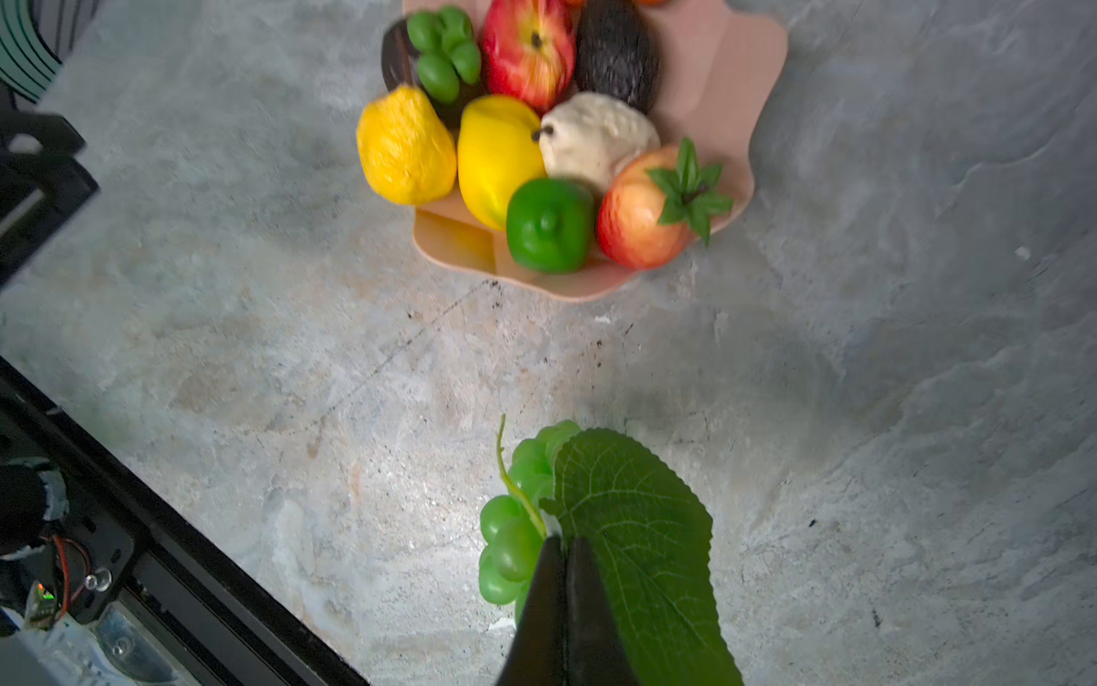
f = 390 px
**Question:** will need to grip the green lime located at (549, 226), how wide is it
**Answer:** 5 centimeters

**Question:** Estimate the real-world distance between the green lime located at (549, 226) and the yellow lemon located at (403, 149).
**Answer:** 9 centimeters

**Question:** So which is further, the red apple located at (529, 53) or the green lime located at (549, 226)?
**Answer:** the red apple

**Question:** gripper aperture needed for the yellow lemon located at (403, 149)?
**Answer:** 5 centimeters

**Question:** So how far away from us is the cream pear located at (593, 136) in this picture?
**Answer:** 21 centimeters

